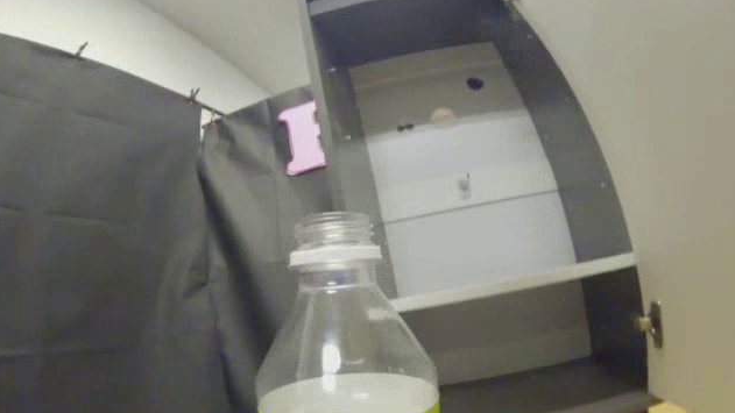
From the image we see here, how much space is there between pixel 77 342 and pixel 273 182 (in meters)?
0.86

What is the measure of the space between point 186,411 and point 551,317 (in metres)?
0.98

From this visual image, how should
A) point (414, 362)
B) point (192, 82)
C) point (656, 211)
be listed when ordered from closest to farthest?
point (414, 362) → point (656, 211) → point (192, 82)

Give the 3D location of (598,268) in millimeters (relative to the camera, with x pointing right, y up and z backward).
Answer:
(278, -71, -381)

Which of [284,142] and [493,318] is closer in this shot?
[493,318]

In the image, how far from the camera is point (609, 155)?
0.41m

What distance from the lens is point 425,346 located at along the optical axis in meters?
0.65

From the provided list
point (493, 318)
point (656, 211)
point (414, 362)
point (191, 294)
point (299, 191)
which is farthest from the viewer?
point (299, 191)

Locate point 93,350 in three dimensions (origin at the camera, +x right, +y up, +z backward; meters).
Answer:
(-0.689, -0.376, -0.680)

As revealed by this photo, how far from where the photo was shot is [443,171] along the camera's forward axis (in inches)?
29.43

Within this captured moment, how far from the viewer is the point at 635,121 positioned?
1.073 ft

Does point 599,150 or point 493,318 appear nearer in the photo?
point 599,150

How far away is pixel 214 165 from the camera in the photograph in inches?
52.48

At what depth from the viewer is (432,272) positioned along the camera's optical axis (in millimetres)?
697

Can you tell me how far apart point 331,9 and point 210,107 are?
3.946 feet

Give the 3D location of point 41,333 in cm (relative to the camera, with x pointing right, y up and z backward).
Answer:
(-76.6, -29.1, -57.2)

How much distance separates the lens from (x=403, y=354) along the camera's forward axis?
0.10 metres

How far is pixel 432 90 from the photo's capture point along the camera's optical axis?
811 mm

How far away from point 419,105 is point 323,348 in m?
0.78

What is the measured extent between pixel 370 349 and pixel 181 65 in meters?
2.53

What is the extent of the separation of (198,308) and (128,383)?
1.184 feet

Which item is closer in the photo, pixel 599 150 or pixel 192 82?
pixel 599 150

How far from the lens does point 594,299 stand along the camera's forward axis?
0.56 m
